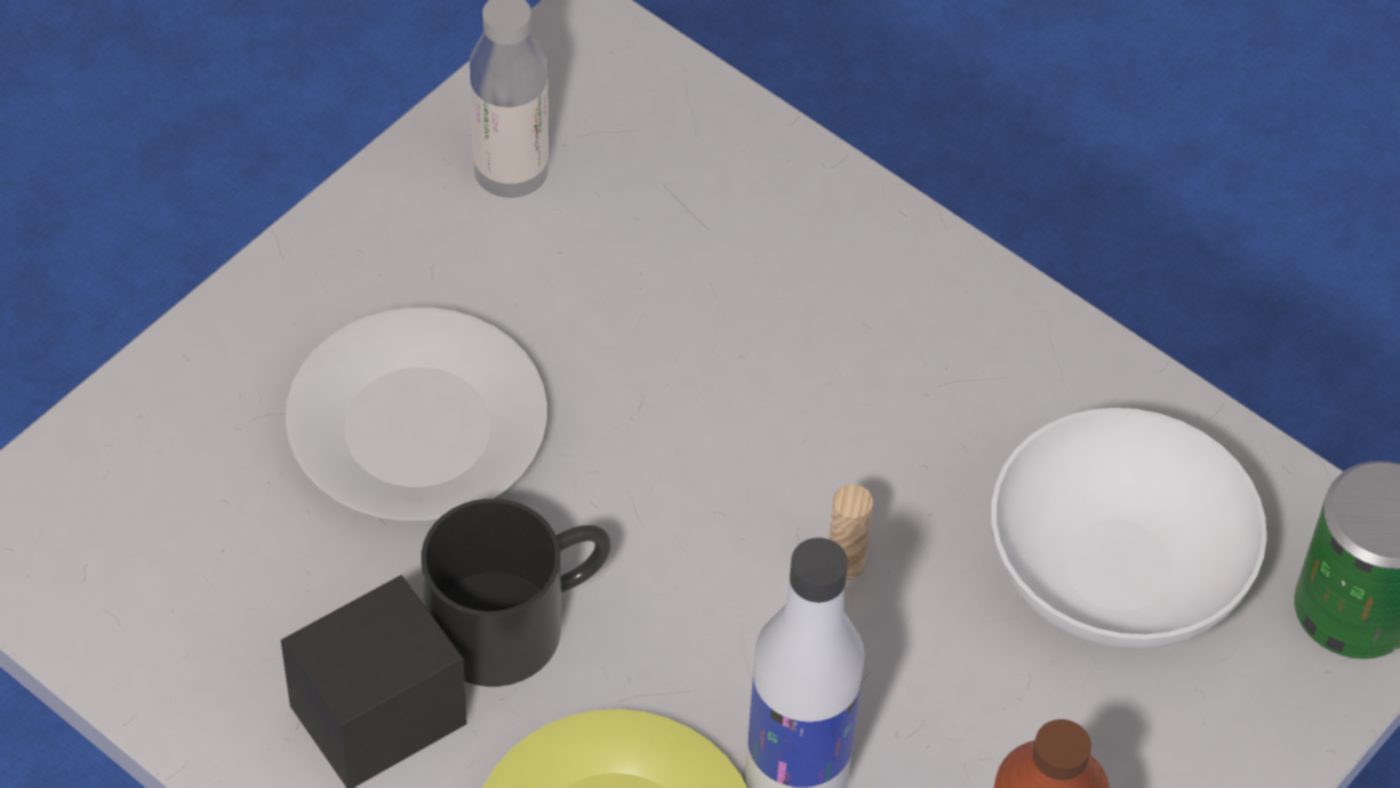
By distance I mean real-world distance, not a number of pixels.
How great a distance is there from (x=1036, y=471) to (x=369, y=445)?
0.410 meters

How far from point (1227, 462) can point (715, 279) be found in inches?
13.95

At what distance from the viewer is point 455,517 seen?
1955 mm

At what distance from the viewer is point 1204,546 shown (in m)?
2.034

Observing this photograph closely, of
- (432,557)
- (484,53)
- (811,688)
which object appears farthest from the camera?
(484,53)

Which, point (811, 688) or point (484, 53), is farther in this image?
point (484, 53)

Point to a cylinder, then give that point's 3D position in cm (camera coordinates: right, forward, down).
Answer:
(852, 525), at (9.0, 197.5, 7.8)

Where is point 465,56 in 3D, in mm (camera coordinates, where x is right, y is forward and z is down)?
(-230, 3286, -331)

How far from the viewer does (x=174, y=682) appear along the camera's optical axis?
1.971 meters

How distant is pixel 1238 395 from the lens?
10.090ft

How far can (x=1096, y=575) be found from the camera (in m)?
2.027

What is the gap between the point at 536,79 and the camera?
2.106m

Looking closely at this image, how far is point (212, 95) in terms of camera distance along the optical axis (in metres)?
3.248

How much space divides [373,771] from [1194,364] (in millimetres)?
1352

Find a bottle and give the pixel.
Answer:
(509, 102)

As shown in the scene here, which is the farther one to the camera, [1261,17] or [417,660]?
[1261,17]

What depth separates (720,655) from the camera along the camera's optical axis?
1992mm

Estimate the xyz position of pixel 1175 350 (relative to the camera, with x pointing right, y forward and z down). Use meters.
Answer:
(0.440, 3.103, -0.040)

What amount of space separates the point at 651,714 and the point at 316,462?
0.269 m
